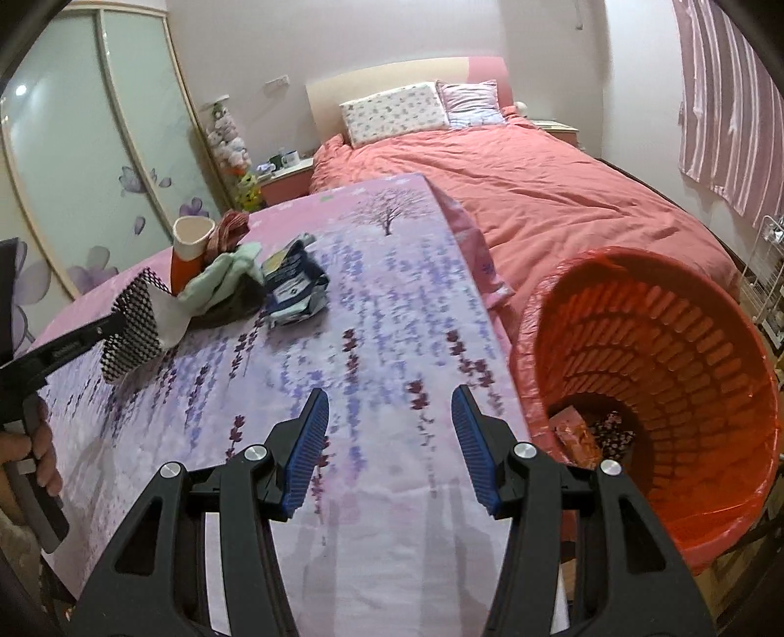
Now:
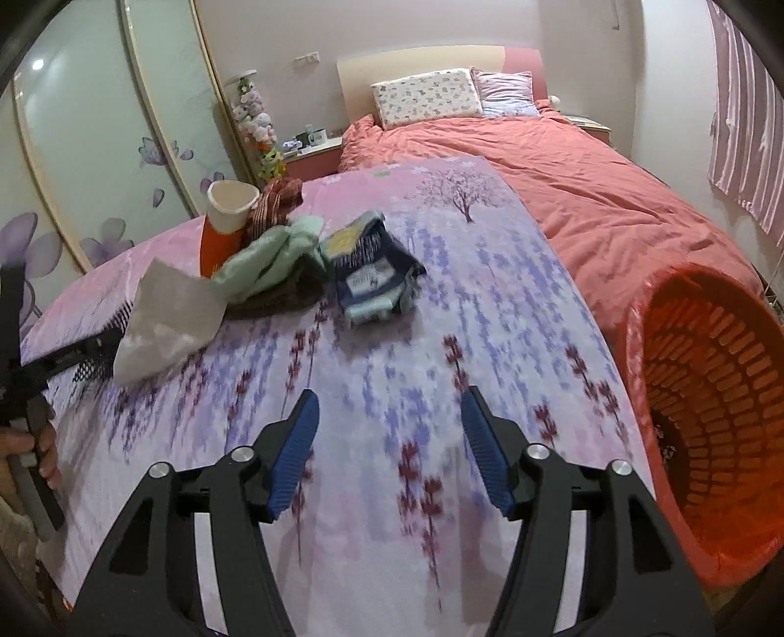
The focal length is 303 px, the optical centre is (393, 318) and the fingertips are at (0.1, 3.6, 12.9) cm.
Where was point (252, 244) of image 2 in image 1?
[207, 268]
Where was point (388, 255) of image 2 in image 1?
[305, 269]
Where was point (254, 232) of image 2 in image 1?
[209, 258]
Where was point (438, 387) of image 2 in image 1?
[335, 369]
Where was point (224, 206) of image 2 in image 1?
[184, 238]
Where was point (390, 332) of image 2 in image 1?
[307, 329]
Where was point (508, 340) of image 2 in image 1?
[397, 330]
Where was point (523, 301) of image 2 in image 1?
[417, 297]
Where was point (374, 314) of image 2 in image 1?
[292, 316]
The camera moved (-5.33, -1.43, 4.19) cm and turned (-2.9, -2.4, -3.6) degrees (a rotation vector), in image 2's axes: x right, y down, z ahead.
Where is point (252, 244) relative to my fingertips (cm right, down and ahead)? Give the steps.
Same point in image 1: (207, 268)
Lens distortion: too large to triangulate
Depth by eye ≈ 19.0 cm
Right of the camera ≈ -9.8 cm
Down from the camera ≈ -5.2 cm
From the fingertips = (right, down, depth) - fingertips = (-9.8, -5.2, 19.0) - (0.1, 3.6, 12.9) = (-9.9, -8.8, 6.1) cm
Between the fingers? no
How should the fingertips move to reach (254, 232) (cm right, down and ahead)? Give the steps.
Same point in image 1: (209, 258)
Lens distortion: too large to triangulate
Depth by eye ≈ 19.6 cm
Right of the camera ≈ -10.0 cm
Down from the camera ≈ -6.2 cm
From the fingertips = (right, down, depth) - fingertips = (-10.0, -6.2, 19.6) - (0.1, 3.6, 12.9) = (-10.1, -9.8, 6.7) cm
Between the fingers? no
